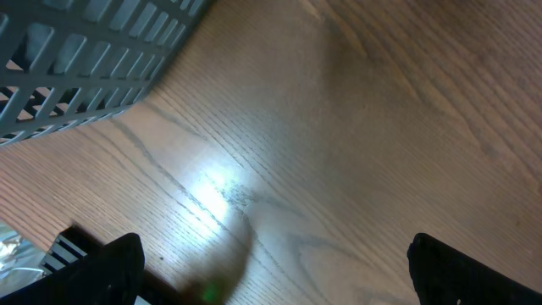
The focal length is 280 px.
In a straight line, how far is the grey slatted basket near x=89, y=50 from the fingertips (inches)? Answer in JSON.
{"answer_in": 6}
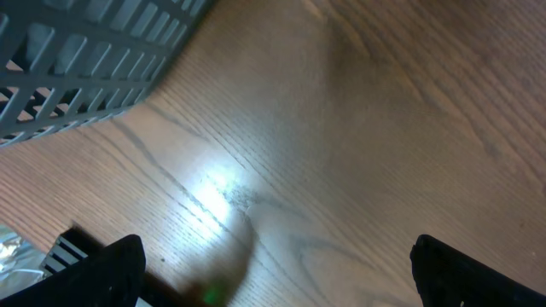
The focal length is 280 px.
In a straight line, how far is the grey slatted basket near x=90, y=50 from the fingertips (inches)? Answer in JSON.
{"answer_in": 6}
